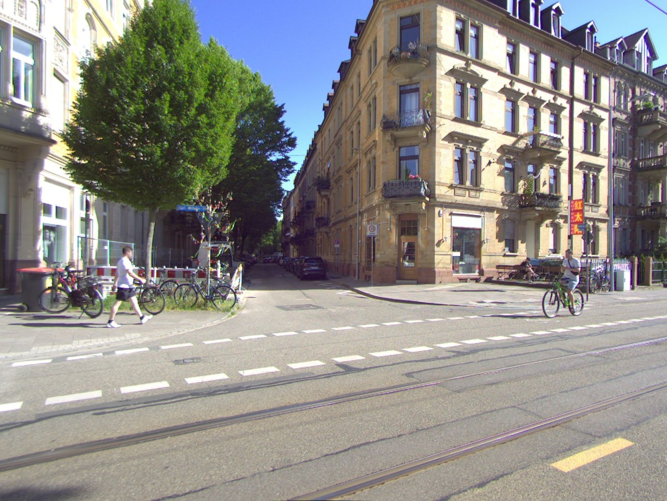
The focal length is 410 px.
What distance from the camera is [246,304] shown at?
12.1 meters

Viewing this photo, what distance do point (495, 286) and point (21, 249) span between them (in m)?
18.4

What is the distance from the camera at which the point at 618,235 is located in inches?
1310

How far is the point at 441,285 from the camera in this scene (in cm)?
1808

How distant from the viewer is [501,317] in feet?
31.5

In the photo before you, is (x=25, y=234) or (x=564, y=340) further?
(x=25, y=234)

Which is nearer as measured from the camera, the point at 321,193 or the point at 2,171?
the point at 2,171

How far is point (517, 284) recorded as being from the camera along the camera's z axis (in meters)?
19.4

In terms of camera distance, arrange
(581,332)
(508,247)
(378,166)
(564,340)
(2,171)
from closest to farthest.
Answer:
(564,340), (581,332), (2,171), (378,166), (508,247)

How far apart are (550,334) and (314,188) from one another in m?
45.4

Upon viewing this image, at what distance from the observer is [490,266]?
2468 cm

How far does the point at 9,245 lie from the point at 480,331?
15.2 m

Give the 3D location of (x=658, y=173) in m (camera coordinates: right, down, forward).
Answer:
(25.41, -5.83, 32.75)

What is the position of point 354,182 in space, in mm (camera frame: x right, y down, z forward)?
(1595, -4932, 30941)

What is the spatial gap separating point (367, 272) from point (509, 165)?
1131 cm

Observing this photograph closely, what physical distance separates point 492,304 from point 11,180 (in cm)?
1634

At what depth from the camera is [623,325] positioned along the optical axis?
8.82m

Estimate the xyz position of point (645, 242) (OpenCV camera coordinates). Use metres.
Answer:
(25.01, -0.58, 33.44)

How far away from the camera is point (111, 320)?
8600mm

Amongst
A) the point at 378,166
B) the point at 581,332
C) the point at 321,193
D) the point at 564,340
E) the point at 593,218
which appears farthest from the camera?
the point at 321,193

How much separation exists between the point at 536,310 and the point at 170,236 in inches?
1328

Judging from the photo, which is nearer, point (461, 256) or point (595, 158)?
point (461, 256)

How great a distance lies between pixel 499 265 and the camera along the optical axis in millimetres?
23944
